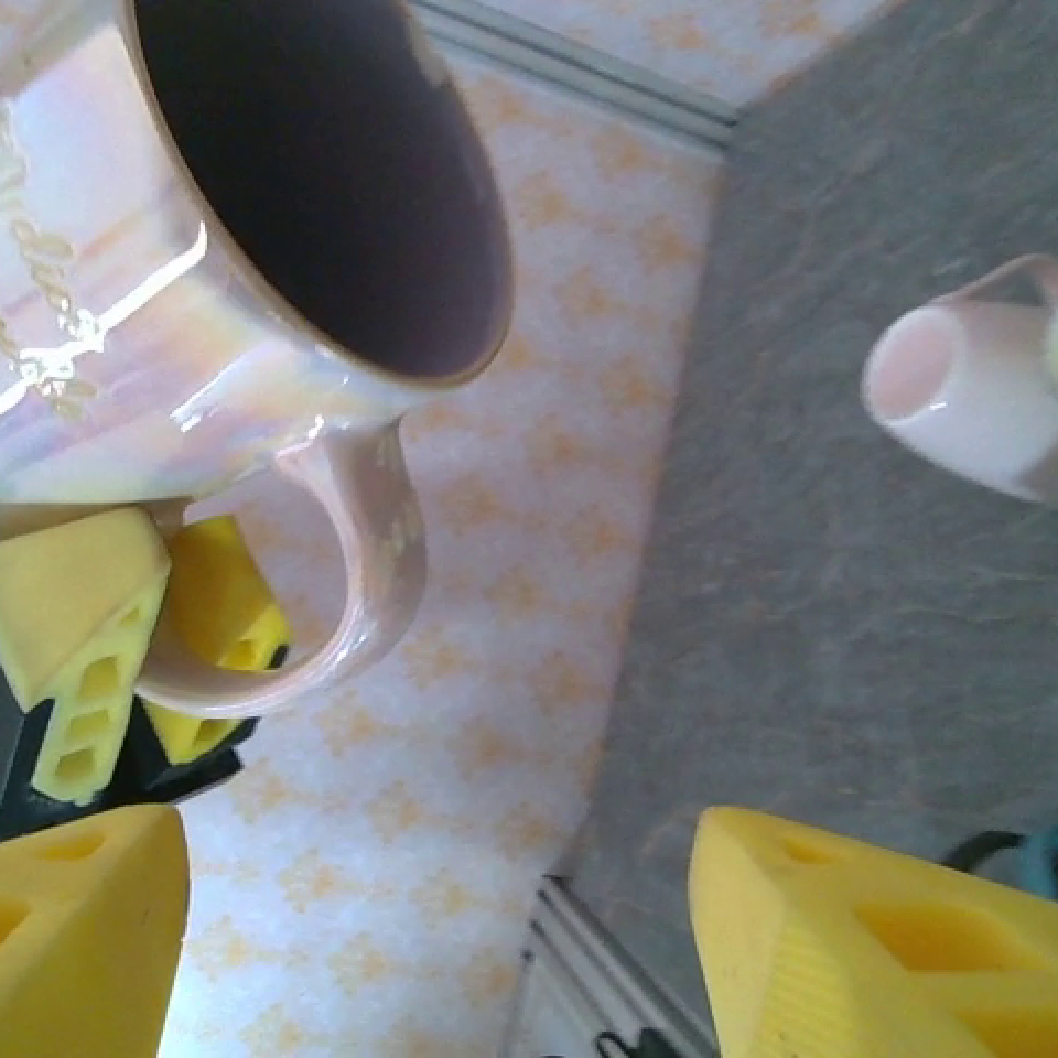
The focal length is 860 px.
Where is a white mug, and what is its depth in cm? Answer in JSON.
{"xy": [955, 384], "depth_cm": 34.5}
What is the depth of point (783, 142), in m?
0.697
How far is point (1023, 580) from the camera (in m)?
0.407
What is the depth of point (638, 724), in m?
0.715
